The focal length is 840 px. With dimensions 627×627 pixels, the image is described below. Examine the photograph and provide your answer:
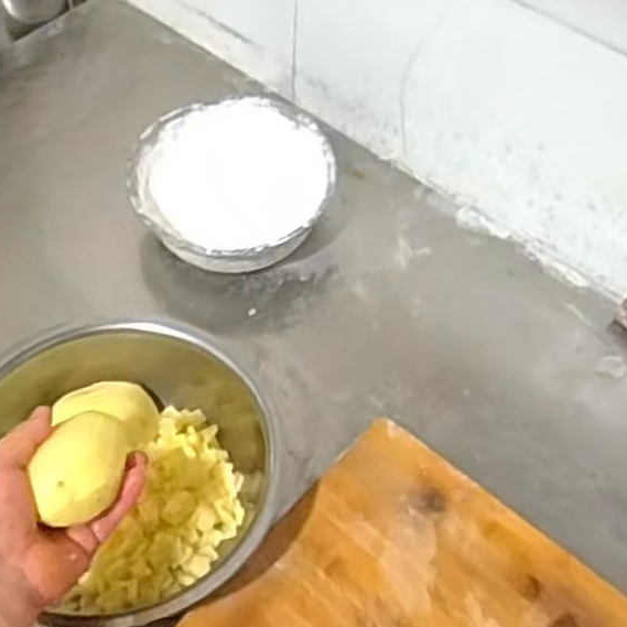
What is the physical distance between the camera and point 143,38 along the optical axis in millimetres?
1048

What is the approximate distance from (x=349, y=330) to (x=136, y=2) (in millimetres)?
556

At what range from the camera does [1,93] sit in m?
0.999

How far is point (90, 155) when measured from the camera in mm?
936

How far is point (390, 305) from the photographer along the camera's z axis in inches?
33.01

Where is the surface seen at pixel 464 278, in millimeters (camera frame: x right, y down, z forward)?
(151, -35, 851)

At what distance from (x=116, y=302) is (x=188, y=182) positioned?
0.145 m

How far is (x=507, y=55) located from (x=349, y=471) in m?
0.390

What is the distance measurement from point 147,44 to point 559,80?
53.2cm

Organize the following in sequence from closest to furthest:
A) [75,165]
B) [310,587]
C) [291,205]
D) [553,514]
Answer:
1. [310,587]
2. [553,514]
3. [291,205]
4. [75,165]

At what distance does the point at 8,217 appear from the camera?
34.92 inches

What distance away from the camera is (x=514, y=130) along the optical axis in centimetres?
80.7

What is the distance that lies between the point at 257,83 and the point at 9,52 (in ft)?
1.050

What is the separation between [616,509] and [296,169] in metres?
0.434

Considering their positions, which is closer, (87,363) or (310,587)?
(310,587)

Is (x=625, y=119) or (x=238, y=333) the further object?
(x=238, y=333)

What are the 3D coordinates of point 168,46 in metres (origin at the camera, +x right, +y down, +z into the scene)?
(-0.179, -0.327, 1.039)

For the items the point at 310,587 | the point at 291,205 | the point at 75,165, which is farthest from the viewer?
the point at 75,165

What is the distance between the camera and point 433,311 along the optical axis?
834 millimetres

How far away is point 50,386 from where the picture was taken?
0.721 m

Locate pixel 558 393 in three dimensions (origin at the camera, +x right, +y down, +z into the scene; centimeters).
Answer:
(22.4, 7.4, 78.2)

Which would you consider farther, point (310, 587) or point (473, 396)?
point (473, 396)

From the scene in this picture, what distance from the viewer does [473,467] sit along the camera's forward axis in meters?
0.753
